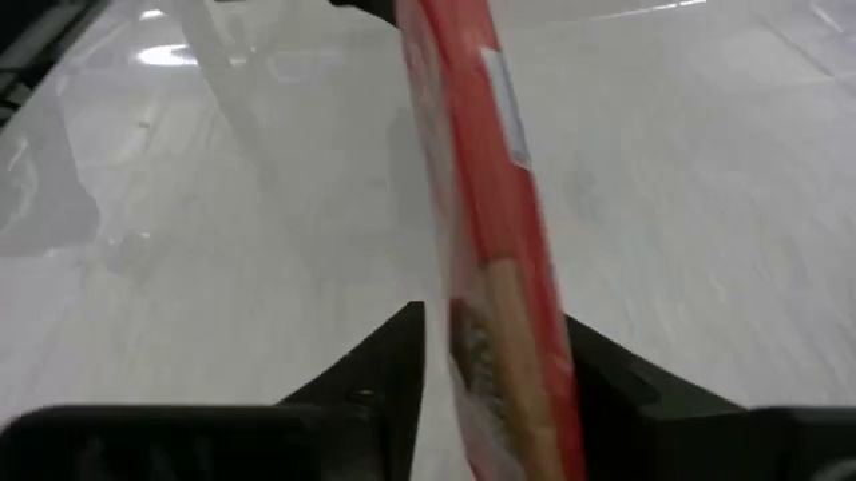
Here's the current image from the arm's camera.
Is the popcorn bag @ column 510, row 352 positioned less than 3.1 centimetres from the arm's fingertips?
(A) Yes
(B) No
B
